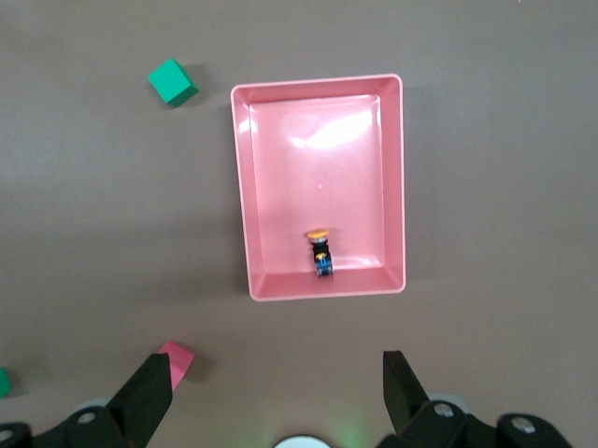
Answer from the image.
Ignoring left-right and up-down, how far ahead of the fingers along the gripper's pointing direction is the tray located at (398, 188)?
Around 0.394 meters
To line the hand up with the tray, how far left or right, and how far up or down?
Right by 0.162 meters, up by 0.071 meters
